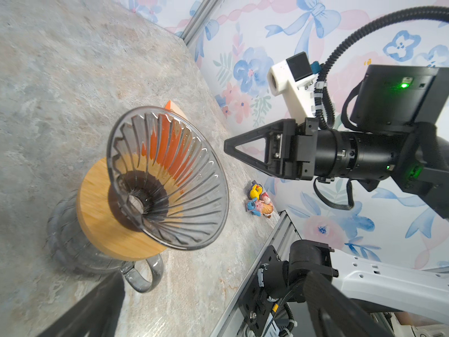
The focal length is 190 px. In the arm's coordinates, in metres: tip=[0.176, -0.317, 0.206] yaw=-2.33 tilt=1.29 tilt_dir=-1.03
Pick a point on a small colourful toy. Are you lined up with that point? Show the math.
Small colourful toy: at (260, 201)
Spot straight below the gripper: (89, 318)
Gap right in the picture ≈ 0.321 m
Gap up in the picture ≈ 0.260 m
Picture right, in the arm's axes = (cos(yaw), sin(yaw)) = (cos(-2.33), sin(-2.33)) = (-0.688, -0.725)
Picture up, in the arm's axes = (-sin(yaw), cos(yaw)) = (0.725, -0.688)
Move = gap right × picture right + gap up × picture up = 0.321 × (-0.688, -0.725) + 0.260 × (0.725, -0.688) = (-0.032, -0.412) m
Target = tip + move = (0.176, -0.317) + (-0.032, -0.412) = (0.144, -0.729) m
Length of the move = √((-0.032)² + (-0.412)²) = 0.413 m
Lined up (within 0.02 m)? 0.413 ≥ 0.02, so no
